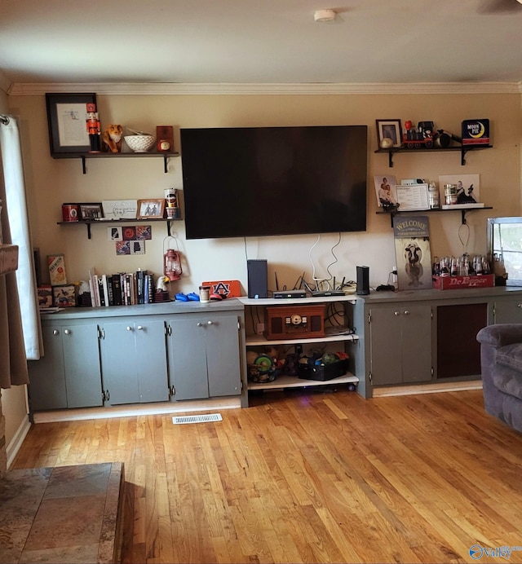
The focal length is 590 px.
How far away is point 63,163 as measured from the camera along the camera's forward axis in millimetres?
4438

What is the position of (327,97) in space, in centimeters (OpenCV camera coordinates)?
(53, -147, 471)

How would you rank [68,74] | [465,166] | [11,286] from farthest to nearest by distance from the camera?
[465,166] > [68,74] > [11,286]

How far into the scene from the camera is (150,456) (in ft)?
11.6

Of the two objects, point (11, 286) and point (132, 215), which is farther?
point (132, 215)

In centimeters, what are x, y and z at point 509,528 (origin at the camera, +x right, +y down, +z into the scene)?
(108, 108, 259)

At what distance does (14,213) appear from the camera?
3840 mm

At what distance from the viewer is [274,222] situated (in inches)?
180

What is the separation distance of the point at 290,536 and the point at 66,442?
1.82m

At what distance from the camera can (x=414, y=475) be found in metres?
3.15

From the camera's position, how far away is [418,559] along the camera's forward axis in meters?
2.39

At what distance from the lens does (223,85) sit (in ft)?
14.9

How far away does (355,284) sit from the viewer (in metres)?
4.78

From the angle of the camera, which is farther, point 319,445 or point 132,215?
point 132,215

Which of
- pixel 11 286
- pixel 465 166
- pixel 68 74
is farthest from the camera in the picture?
pixel 465 166

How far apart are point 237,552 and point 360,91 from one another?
3583 millimetres

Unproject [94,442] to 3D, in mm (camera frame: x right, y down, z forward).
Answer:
(-1066, 1024, 3791)

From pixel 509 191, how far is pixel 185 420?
10.7 ft

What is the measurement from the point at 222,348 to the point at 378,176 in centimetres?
190

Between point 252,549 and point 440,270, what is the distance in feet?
9.89

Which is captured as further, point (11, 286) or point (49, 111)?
point (49, 111)

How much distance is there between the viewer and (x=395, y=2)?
9.53ft

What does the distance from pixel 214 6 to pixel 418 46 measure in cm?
147
